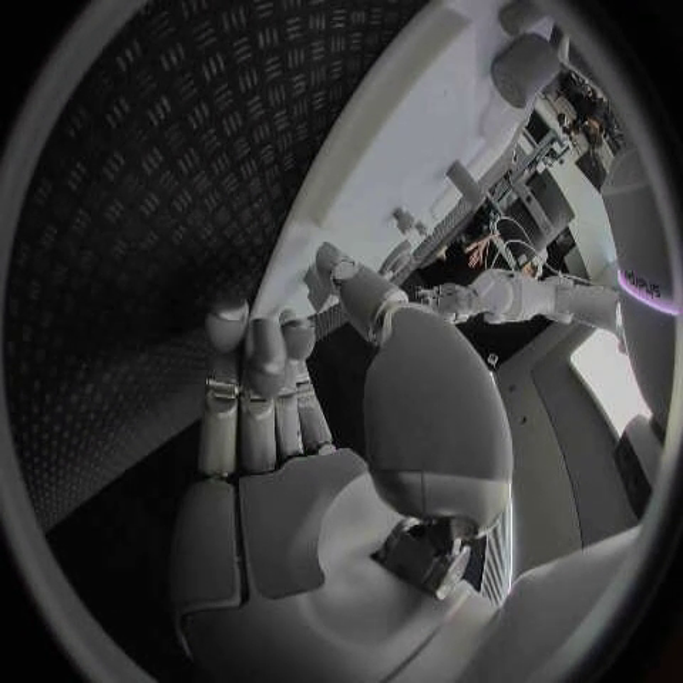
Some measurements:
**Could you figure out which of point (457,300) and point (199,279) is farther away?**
point (457,300)

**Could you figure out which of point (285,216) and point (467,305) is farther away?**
point (467,305)

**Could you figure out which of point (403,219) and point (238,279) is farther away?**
point (403,219)

